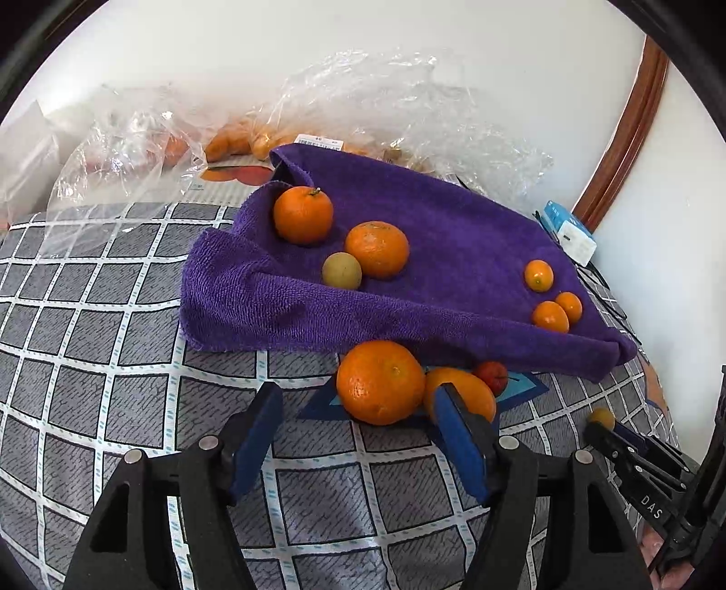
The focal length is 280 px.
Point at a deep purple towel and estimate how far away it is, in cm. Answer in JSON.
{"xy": [449, 222], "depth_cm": 28.0}
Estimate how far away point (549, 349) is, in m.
0.159
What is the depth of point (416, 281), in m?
0.194
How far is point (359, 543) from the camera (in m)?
0.084
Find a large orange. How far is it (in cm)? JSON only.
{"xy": [379, 381], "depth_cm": 11.0}
